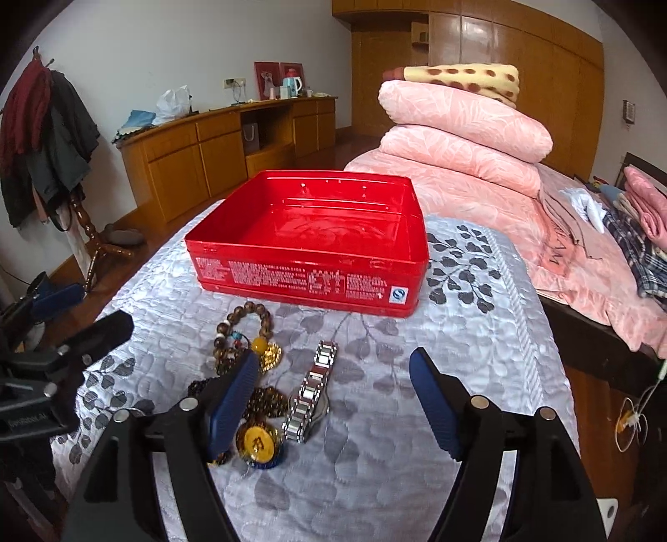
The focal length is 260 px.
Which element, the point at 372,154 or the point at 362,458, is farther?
the point at 372,154

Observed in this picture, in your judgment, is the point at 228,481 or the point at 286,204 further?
the point at 286,204

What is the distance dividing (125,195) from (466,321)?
2037 millimetres

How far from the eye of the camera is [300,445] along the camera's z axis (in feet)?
0.511

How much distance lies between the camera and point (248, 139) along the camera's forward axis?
1646 mm

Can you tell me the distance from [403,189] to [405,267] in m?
0.222

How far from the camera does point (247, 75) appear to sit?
66.89 inches

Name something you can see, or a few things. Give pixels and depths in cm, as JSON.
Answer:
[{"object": "open red tin box", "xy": [309, 274], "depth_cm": 22.6}, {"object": "round gold pendant", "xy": [259, 443], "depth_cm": 14.9}, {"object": "steel watch", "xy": [310, 395], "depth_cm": 17.6}]

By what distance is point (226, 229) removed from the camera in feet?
1.019

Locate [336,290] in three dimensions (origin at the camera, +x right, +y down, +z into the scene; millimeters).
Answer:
(3, 6, 233)

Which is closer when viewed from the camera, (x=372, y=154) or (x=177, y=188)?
(x=372, y=154)

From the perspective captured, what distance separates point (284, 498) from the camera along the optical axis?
124 millimetres

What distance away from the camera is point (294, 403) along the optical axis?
0.169m

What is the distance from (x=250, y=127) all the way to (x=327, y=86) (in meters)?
1.921

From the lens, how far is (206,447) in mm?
58

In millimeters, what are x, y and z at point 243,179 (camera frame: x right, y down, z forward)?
(-672, -790, 1731)

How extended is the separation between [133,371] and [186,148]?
1.542 m

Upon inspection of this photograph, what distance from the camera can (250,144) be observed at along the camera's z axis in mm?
1682
